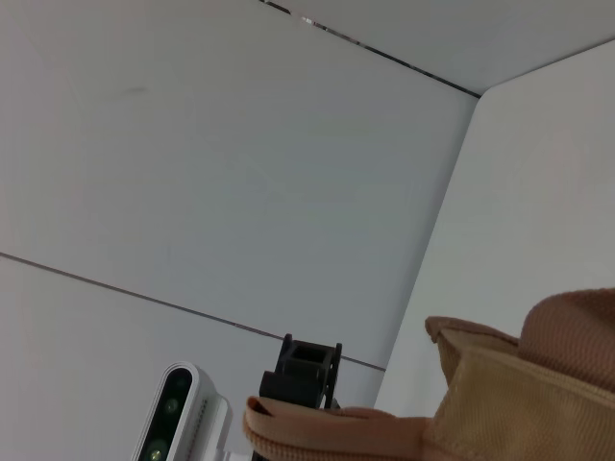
Pixel (x=545, y=267) is at a depth of 545 mm.
The camera is separated from pixel (x=405, y=227) by 823 mm.
Measured point to point, pixel (x=502, y=98) and pixel (x=545, y=267) are 289 mm apart.
From the look of it, pixel (x=472, y=213) is 715 mm from the camera.
The picture puts pixel (x=336, y=298) at a depth of 803 mm.
